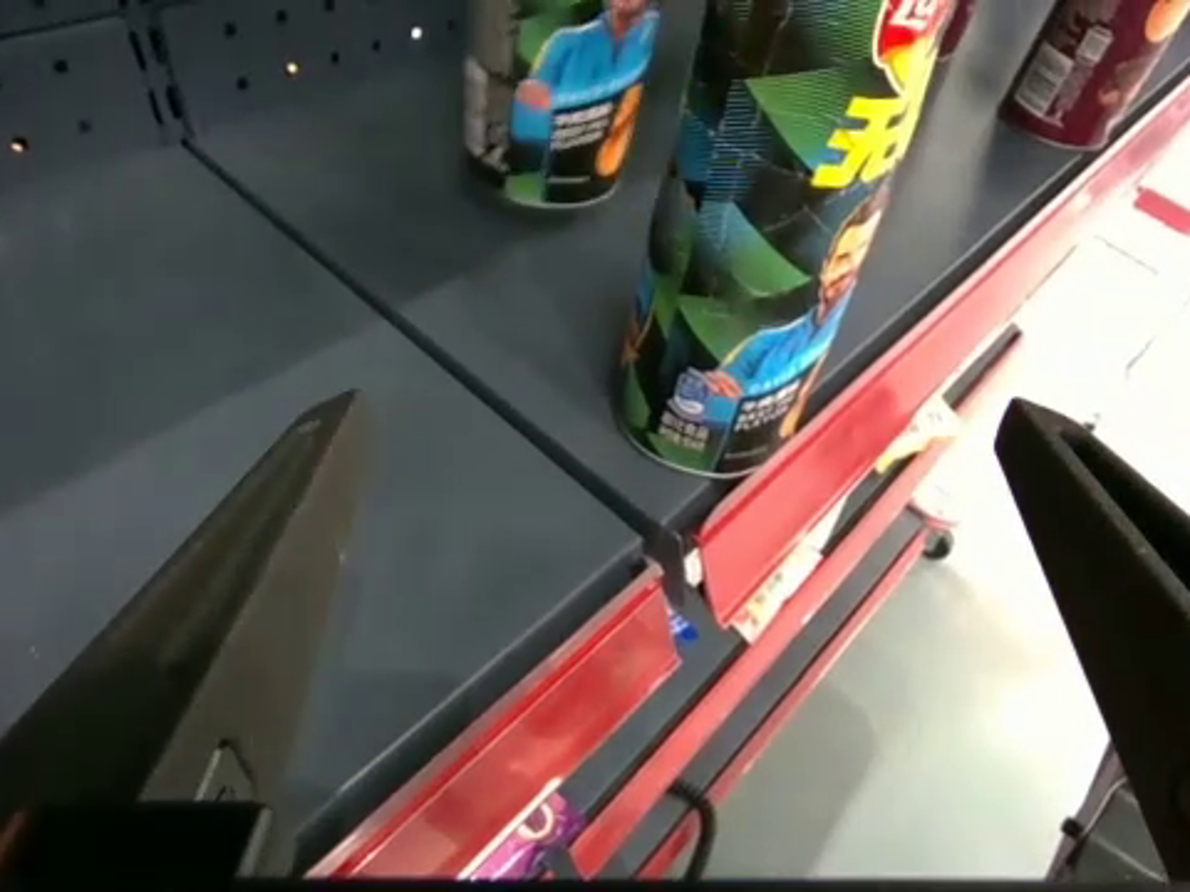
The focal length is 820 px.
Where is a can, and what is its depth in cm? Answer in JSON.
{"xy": [814, 70], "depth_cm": 18.3}
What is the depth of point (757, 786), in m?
1.139
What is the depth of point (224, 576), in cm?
8.4
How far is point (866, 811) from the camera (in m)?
1.150
